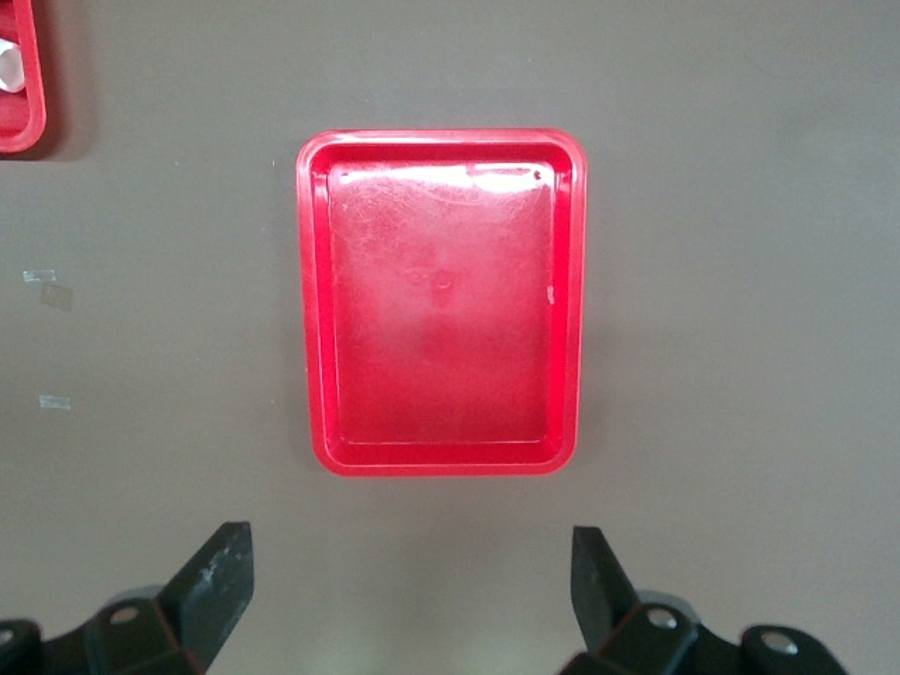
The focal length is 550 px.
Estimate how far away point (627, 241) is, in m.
0.534
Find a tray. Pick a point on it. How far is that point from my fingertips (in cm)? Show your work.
Where the fingertips would meet: at (417, 537), depth: about 16.4 cm
Tray: at (440, 301), depth: about 54.4 cm
Forward = object depth - fingertip depth = 54.4 - 16.4 = 38.0 cm
Right of the fingertips: about -0.2 cm
Down from the fingertips: about -9.8 cm
Total distance = sqrt(forward^2 + right^2 + down^2) = sqrt(38.0^2 + (-0.2)^2 + (-9.8)^2) = 39.2 cm
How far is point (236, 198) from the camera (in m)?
0.525
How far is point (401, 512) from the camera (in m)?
0.590
